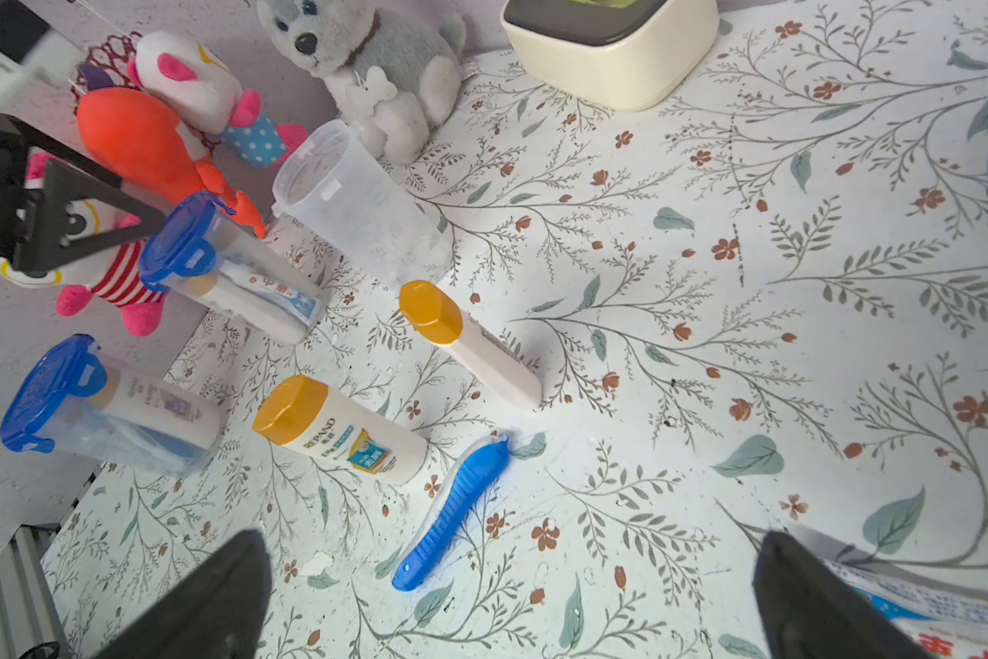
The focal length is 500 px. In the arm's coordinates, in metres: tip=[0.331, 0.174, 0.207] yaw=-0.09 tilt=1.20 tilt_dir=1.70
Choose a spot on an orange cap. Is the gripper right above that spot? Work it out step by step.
Orange cap: at (437, 317)
Where the gripper would land: (726, 649)
Error right in the picture ~ -0.088 m
Error up in the picture ~ 0.126 m
Picture right, in the arm's axes = (cos(yaw), sin(yaw)) = (cos(-0.09), sin(-0.09)) = (0.996, -0.090)
Picture up, in the arm's axes = (-sin(yaw), cos(yaw)) = (0.090, 0.996)
Move = error right * picture right + error up * picture up = -0.088 * (0.996, -0.090) + 0.126 * (0.090, 0.996) = (-0.076, 0.133) m
New position = tip + move = (0.331, 0.174) + (-0.076, 0.133) = (0.255, 0.307) m
Length of the move = sqrt((-0.076)**2 + 0.133**2) = 0.153 m
Lined up (within 0.02 m)? 0.153 >= 0.02, so no
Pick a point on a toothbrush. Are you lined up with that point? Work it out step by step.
Toothbrush: at (477, 469)
Where the gripper would land: (726, 649)
Error right in the picture ~ -0.128 m
Error up in the picture ~ 0.091 m
Picture right, in the arm's axes = (cos(yaw), sin(yaw)) = (cos(-0.09), sin(-0.09)) = (0.996, -0.090)
Picture up, in the arm's axes = (-sin(yaw), cos(yaw)) = (0.090, 0.996)
Move = error right * picture right + error up * picture up = -0.128 * (0.996, -0.090) + 0.091 * (0.090, 0.996) = (-0.119, 0.102) m
New position = tip + move = (0.331, 0.174) + (-0.119, 0.102) = (0.212, 0.276) m
Length of the move = sqrt((-0.119)**2 + 0.102**2) = 0.157 m
Lined up (within 0.02 m)? 0.157 >= 0.02, so no
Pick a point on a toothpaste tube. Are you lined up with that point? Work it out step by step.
Toothpaste tube: at (967, 630)
Where the gripper would land: (726, 649)
Error right in the picture ~ 0.091 m
Error up in the picture ~ 0.002 m
Picture right, in the arm's axes = (cos(yaw), sin(yaw)) = (cos(-0.09), sin(-0.09)) = (0.996, -0.090)
Picture up, in the arm's axes = (-sin(yaw), cos(yaw)) = (0.090, 0.996)
Move = error right * picture right + error up * picture up = 0.091 * (0.996, -0.090) + 0.002 * (0.090, 0.996) = (0.091, -0.006) m
New position = tip + move = (0.331, 0.174) + (0.091, -0.006) = (0.422, 0.168) m
Length of the move = sqrt(0.091**2 + (-0.006)**2) = 0.091 m
Lined up (within 0.02 m)? 0.091 >= 0.02, so no
